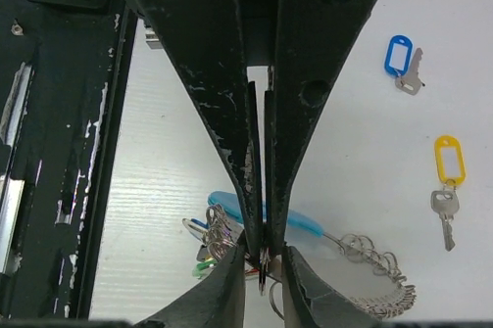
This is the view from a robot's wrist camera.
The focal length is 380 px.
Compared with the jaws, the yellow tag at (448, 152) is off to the right.
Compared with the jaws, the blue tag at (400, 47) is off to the right.
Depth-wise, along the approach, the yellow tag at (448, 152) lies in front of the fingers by 6.9 inches.
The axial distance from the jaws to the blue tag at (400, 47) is 10.6 inches.
